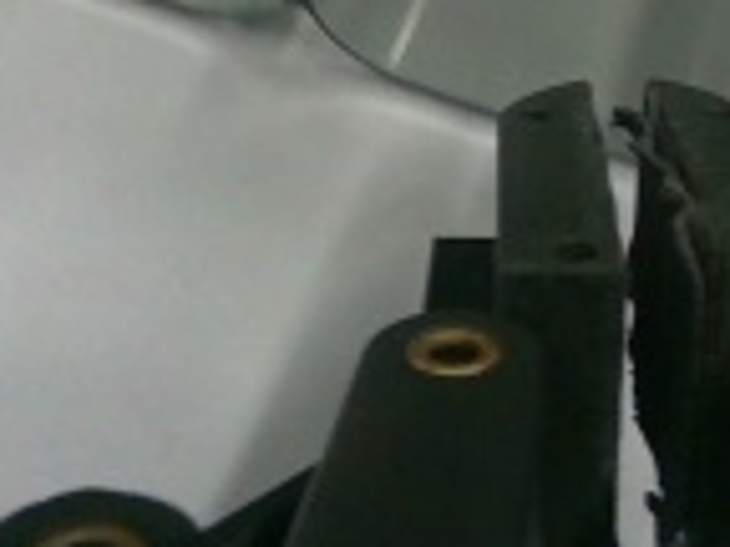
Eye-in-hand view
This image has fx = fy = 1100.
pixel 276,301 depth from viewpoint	129 millimeters
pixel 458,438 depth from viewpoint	65 millimeters
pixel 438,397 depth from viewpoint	69 millimeters
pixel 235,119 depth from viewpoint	137 millimeters
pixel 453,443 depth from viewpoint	65 millimeters
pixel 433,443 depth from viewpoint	65 millimeters
